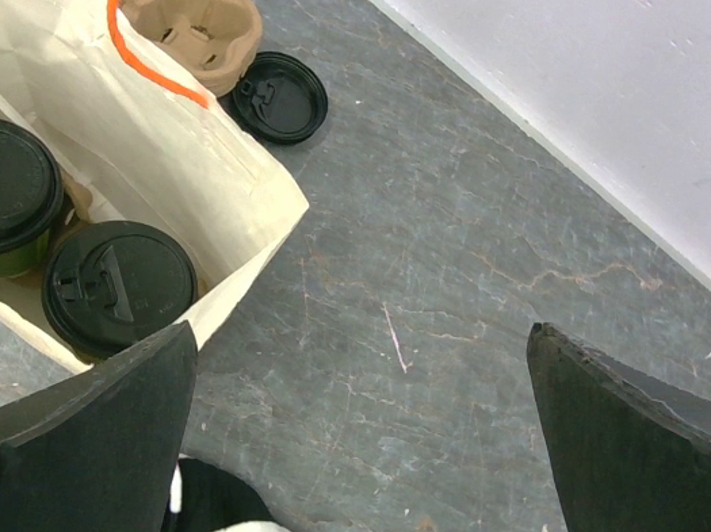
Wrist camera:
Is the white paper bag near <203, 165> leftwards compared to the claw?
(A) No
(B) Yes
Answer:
B
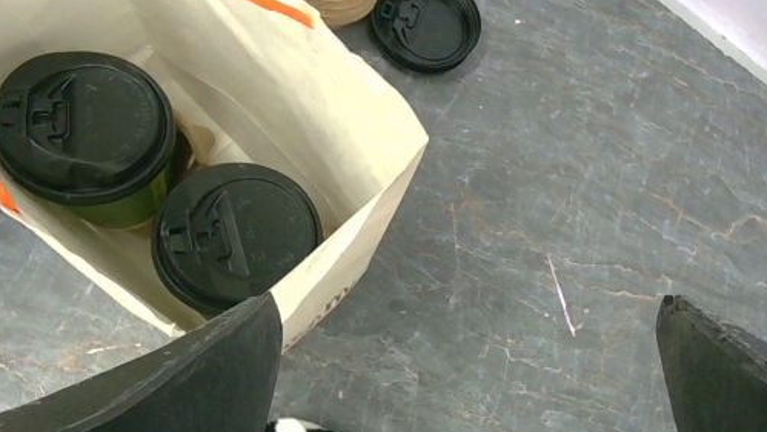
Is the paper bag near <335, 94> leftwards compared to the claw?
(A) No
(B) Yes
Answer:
B
